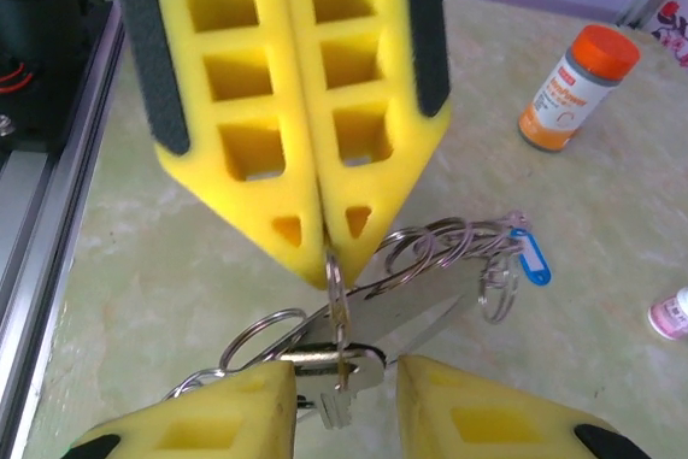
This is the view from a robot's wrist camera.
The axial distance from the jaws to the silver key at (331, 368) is 0.5 cm.
